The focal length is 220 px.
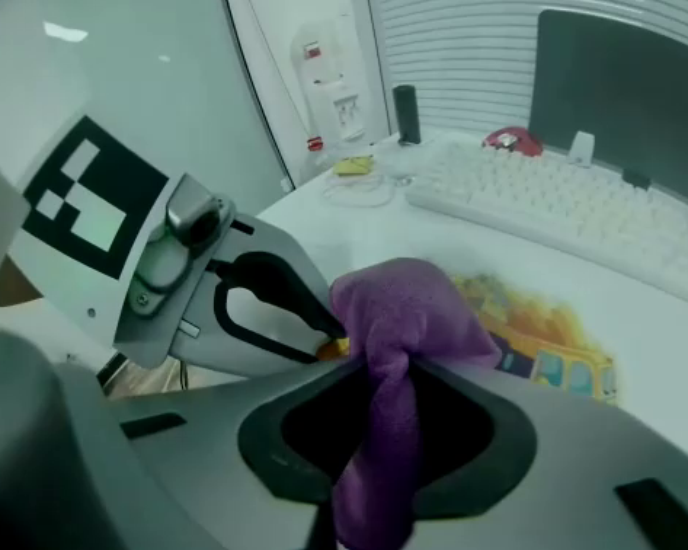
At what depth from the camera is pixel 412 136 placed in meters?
0.37

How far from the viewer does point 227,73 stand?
813 mm

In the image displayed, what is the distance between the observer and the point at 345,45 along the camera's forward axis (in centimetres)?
103.7

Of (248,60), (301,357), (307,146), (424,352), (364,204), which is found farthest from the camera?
(307,146)

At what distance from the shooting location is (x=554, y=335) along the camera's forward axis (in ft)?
0.39

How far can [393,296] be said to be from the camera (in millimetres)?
117

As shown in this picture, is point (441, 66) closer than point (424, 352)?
No

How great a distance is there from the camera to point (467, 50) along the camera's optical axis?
0.25 m

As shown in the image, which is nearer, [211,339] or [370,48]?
[211,339]

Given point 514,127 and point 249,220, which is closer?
point 249,220

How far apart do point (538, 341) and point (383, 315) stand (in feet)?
0.41

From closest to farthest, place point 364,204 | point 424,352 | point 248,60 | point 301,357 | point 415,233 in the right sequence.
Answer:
point 424,352 → point 301,357 → point 415,233 → point 364,204 → point 248,60

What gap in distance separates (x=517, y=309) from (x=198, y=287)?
0.726 ft

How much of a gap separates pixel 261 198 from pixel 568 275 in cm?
143.8

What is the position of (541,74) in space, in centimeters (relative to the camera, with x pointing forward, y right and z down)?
(17.1, 30.2, -31.5)

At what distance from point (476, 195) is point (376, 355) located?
201 mm

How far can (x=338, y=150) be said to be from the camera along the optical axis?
139.0 centimetres

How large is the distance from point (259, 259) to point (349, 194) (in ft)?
0.71

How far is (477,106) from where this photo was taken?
1.052ft

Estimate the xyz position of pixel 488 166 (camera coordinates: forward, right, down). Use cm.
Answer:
(21.1, 17.4, -13.2)

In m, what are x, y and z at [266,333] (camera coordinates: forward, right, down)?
(0.210, -0.074, 0.056)

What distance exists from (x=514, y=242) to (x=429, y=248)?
0.09 m

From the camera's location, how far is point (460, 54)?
265 mm
